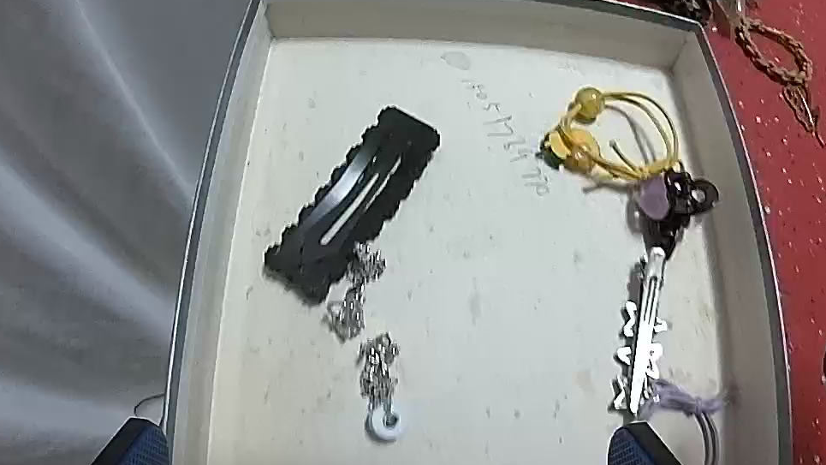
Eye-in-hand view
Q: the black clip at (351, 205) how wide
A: 2.7 cm.
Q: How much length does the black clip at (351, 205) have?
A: 8.2 cm.
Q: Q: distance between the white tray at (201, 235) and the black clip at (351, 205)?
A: 5.7 cm.
